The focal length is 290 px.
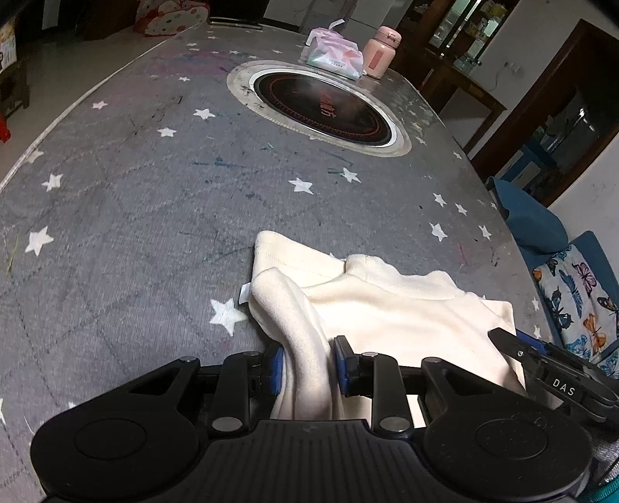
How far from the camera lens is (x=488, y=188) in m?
1.103

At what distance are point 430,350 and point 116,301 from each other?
8.39 inches

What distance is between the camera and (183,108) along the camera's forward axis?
0.884ft

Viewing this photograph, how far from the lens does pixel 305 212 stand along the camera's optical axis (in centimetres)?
24.3

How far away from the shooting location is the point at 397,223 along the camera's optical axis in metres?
0.286

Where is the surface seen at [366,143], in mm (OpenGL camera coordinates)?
(76, 179, -367)

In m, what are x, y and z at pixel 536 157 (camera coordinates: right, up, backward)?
(2.381, 1.217, -2.161)

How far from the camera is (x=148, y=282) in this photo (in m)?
0.162

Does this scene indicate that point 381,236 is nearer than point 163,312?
No

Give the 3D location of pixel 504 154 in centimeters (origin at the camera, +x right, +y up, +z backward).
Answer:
(171.8, 105.2, -197.8)

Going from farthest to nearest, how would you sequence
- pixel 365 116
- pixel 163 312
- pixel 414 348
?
1. pixel 365 116
2. pixel 414 348
3. pixel 163 312

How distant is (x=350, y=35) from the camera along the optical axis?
3.060 meters

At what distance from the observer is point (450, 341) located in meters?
0.198

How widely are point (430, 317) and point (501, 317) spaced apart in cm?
12.3

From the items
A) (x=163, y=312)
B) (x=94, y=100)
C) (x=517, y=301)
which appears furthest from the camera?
(x=517, y=301)

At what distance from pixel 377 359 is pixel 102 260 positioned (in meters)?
0.176

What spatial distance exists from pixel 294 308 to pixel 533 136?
337.2 cm

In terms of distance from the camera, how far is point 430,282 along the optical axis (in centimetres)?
23.5

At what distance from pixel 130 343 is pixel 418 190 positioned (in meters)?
0.353

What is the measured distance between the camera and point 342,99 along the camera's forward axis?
1.451 ft

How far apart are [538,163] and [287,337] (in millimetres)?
3508

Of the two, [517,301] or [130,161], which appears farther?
[517,301]

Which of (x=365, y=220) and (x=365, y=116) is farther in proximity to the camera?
(x=365, y=116)
